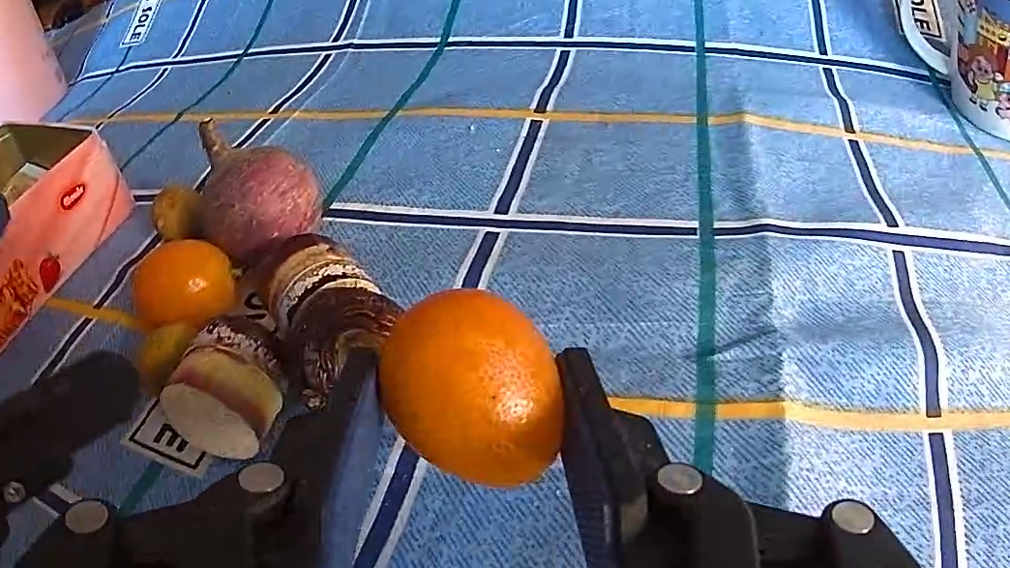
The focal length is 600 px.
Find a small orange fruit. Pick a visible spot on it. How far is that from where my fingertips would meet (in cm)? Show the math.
Where the fingertips would meet: pixel (469, 375), depth ≈ 12.9 cm
Small orange fruit: pixel (469, 375), depth ≈ 10.2 cm
Ahead = object depth − fingertip depth = 10.2 − 12.9 = -2.7 cm
Right of the fingertips ≈ 0.0 cm
Down from the fingertips ≈ -0.8 cm
Total distance = √(ahead² + right² + down²) = √((-2.7)² + 0.0² + (-0.8)²) = 2.8 cm
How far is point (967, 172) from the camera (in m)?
0.206
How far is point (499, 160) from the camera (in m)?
0.264
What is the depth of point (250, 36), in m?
0.419
